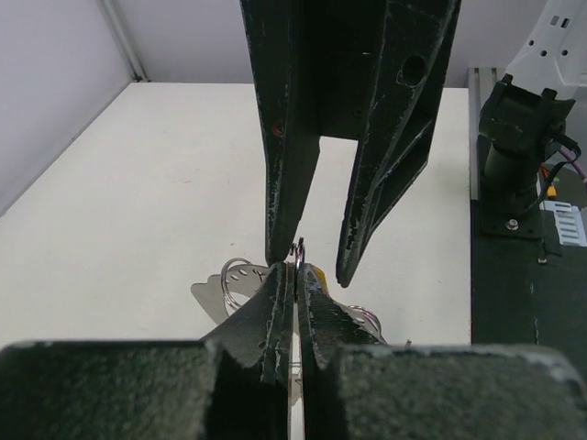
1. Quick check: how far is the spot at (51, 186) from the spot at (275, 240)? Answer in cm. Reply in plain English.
The real-world distance between the spot at (51, 186) and the spot at (275, 240) is approximately 63.6 cm.
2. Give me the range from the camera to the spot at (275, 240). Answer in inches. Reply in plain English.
From the lens, the spot at (275, 240) is about 6.8 in away.
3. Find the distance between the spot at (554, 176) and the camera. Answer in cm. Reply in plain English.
The range from the camera to the spot at (554, 176) is 48.6 cm.
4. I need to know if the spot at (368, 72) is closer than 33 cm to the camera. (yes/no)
yes
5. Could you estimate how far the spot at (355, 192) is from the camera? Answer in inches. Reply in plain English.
Measured from the camera, the spot at (355, 192) is 6.5 in away.
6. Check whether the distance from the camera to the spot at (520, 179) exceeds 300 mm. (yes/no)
yes
